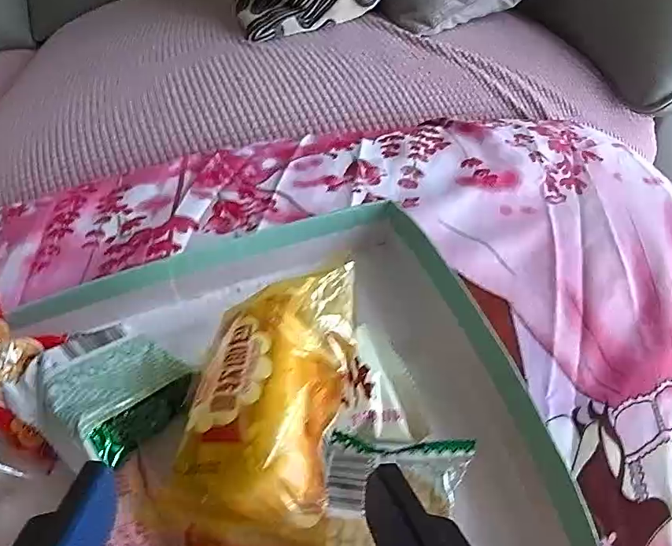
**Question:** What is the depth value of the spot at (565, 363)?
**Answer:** 9in

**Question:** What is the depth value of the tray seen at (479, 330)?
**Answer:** 8in

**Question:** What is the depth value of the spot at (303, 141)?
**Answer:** 13in

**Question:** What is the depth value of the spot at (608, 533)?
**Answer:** 6in

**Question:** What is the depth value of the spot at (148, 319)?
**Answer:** 9in

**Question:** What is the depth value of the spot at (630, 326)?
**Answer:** 9in

